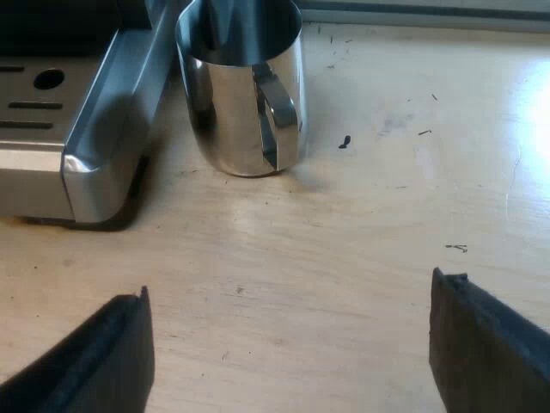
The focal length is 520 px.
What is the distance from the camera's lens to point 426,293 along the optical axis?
0.29 m

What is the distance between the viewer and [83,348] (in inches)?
3.16

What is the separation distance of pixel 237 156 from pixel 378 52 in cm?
16.1

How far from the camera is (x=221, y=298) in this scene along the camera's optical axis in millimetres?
295

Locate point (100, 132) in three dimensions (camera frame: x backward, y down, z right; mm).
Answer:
(-299, -47, -103)

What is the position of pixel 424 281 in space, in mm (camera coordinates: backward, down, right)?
(-296, 37, 79)

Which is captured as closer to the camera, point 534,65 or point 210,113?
point 210,113

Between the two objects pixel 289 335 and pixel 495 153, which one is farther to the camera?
pixel 495 153

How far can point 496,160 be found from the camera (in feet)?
1.13

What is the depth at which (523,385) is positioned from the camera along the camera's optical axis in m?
0.08

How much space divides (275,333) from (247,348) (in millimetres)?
16

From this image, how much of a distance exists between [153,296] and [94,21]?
0.19 meters

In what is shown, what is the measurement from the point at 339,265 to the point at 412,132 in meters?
0.12

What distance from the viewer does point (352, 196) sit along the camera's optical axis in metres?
0.33

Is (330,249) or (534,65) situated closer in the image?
(330,249)

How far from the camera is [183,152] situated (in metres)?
0.36

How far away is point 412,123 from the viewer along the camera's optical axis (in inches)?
14.49
